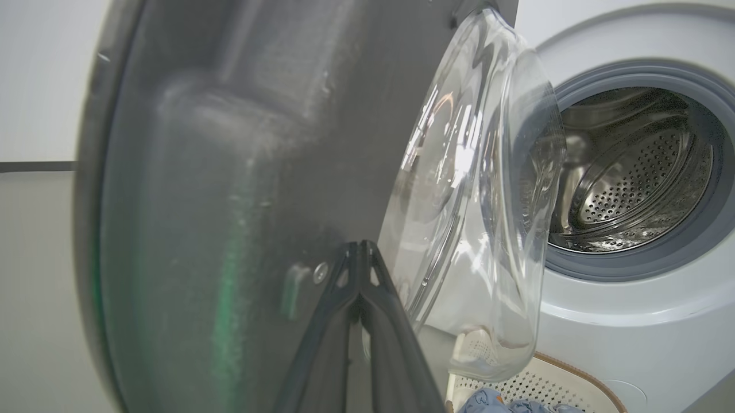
[request] Need to know how much deeper the spot at pixel column 574, row 218 is than the spot at pixel column 662, row 51. Use inches.
[reply] Something like 15.0 inches.
[request] which one closer to camera, the spot at pixel column 626, row 319 or the spot at pixel column 560, row 36?
[reply] It looks like the spot at pixel column 560, row 36 is nearer.
[request] Can you see whether the spot at pixel column 669, row 66 or the spot at pixel column 679, row 342 is farther from the camera?
[reply] The spot at pixel column 679, row 342 is the farther one.
